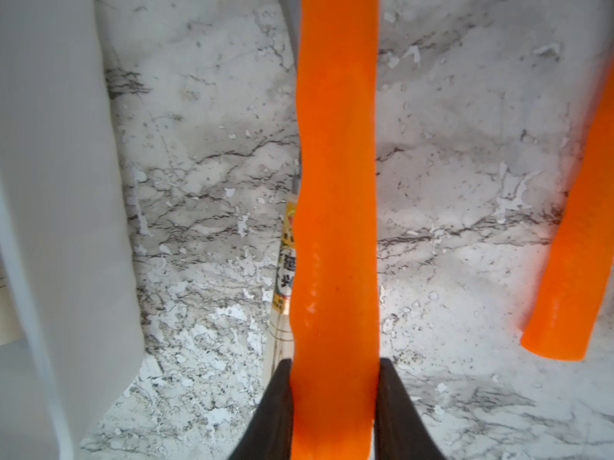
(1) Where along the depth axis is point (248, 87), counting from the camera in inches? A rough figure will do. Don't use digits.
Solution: Six inches
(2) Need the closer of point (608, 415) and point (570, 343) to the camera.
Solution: Point (570, 343)
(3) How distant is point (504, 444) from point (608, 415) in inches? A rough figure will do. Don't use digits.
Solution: Three inches
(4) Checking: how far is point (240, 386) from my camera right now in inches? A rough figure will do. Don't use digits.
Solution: Eight inches
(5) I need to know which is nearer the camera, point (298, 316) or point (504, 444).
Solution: Point (298, 316)
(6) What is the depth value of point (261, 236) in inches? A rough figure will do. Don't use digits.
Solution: Seven inches
